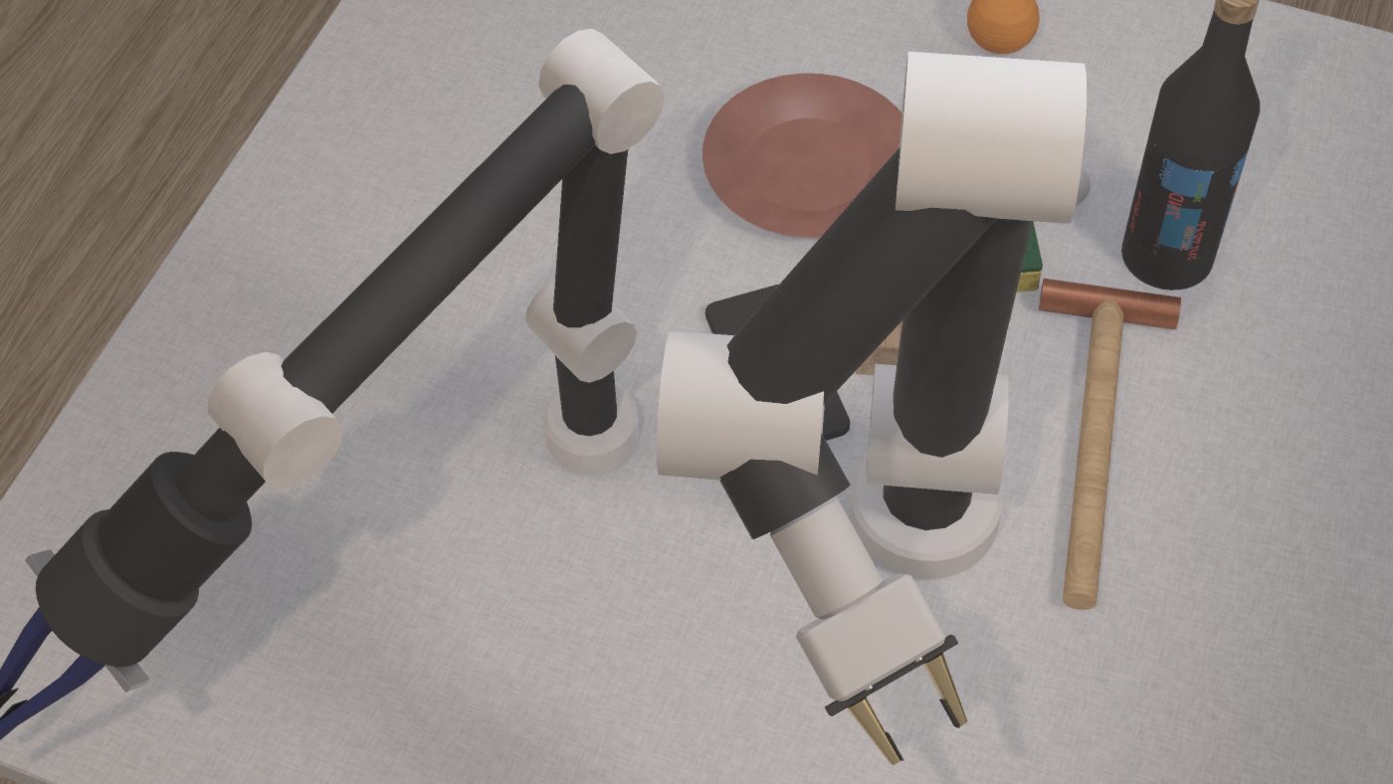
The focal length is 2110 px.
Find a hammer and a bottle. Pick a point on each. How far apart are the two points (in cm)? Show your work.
Hammer: pixel (1098, 413), depth ≈ 162.8 cm
Bottle: pixel (1194, 156), depth ≈ 159.1 cm
Gap across the image ≈ 20.5 cm
Depth gap = 162.8 - 159.1 = 3.7 cm
Distance = √(gap across the image² + depth gap²) = √(20.5² + 3.7²) = 20.8 cm
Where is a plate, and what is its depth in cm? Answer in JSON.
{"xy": [798, 150], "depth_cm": 181.1}
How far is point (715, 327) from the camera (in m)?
1.701
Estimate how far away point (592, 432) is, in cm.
160.8
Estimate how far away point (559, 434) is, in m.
1.613
